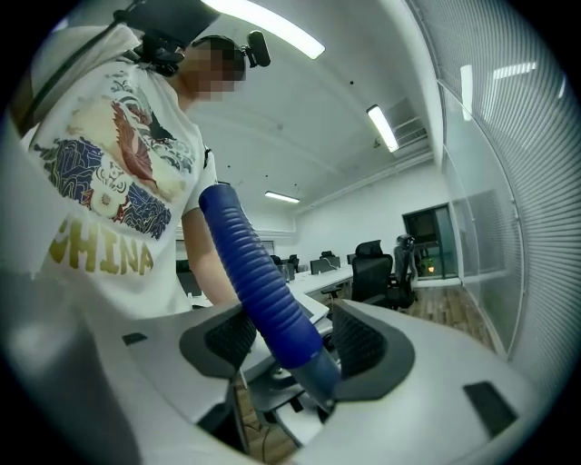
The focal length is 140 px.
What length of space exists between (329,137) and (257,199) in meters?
3.324

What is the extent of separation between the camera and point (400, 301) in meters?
1.264

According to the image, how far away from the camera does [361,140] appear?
2723mm

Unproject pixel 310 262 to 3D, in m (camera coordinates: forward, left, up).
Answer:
(2.272, -0.297, -0.521)

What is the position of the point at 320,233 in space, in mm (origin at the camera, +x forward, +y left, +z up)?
(4908, -967, -58)

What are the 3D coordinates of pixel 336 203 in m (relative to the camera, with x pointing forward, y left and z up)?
(4.410, -1.437, 0.952)

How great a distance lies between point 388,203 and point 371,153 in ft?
4.703

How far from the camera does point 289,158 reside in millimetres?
3234

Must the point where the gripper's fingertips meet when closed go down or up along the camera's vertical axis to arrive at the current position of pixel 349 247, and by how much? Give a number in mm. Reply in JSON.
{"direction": "down", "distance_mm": 419}

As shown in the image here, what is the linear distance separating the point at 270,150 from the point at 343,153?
6.137 feet

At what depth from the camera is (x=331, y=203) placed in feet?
14.885

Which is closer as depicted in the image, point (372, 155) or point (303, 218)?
point (372, 155)

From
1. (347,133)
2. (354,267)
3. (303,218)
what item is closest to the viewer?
(354,267)

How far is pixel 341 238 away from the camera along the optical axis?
425.2 cm

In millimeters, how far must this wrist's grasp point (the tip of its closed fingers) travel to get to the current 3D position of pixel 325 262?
2460

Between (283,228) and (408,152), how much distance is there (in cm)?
476.8

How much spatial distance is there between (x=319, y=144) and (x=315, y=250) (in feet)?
11.513

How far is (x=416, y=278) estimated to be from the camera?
2.035 metres

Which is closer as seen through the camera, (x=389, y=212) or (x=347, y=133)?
(x=347, y=133)

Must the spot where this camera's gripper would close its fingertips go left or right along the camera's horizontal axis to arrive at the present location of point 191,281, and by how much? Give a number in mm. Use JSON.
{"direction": "left", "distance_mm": 1250}

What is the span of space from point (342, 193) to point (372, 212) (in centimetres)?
113.3

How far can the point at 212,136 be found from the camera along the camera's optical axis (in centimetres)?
226.2

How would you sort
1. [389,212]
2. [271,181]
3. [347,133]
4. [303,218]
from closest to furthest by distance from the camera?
[347,133], [389,212], [271,181], [303,218]

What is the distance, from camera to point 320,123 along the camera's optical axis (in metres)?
2.331

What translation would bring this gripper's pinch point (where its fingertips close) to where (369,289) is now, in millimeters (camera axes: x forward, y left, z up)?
(1192, -820, -561)

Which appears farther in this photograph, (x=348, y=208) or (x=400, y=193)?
(x=348, y=208)

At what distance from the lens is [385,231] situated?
3.241 m
